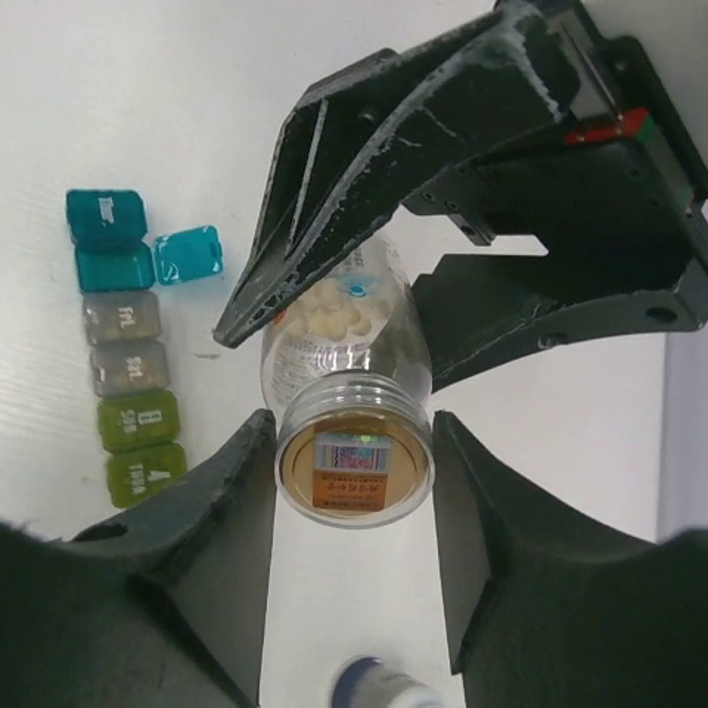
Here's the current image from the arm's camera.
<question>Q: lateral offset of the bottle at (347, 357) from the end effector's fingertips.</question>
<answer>Left: 0.003m.</answer>
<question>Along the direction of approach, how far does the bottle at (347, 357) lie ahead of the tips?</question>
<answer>About 0.016m.</answer>
